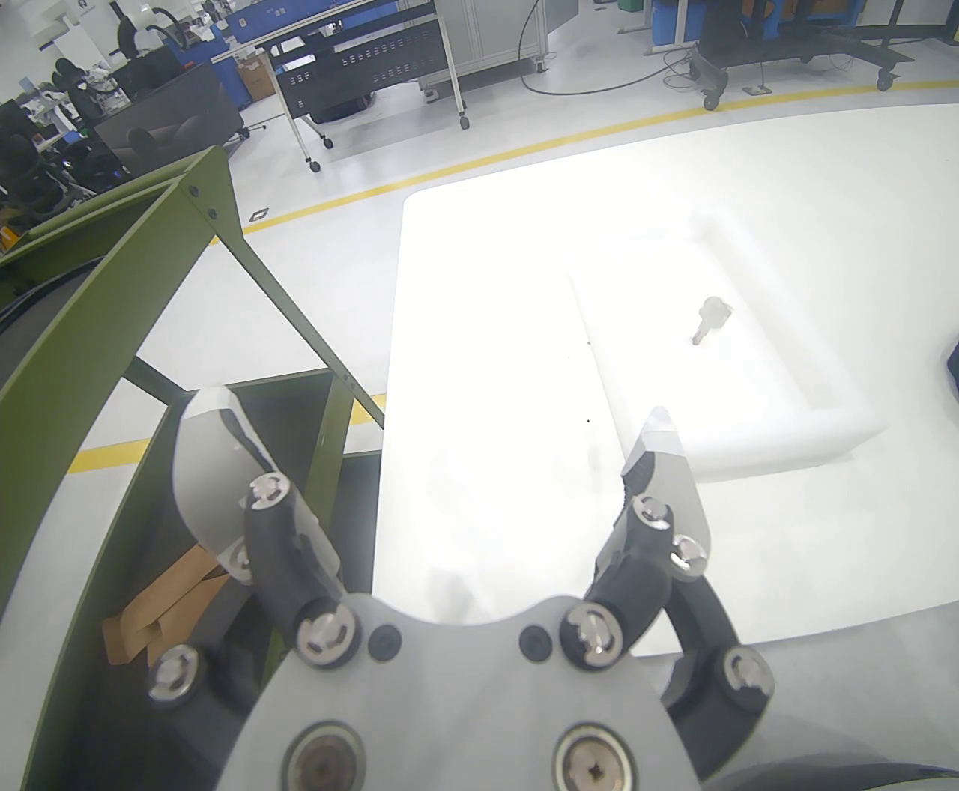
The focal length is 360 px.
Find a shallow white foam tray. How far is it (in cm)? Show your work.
Pixel: (764, 396)
Opposite edges: (602, 383), (811, 320)
Span in the image = √((811 − 602)² + (383 − 320)²) = 218 px
Actual span ≈ 17.7 cm
Depth = focal length × actual span / span in the image = 360 × 17.7 / 218 = 29.2 cm
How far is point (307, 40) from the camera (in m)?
2.06
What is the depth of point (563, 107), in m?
2.20
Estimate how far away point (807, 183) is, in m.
0.39
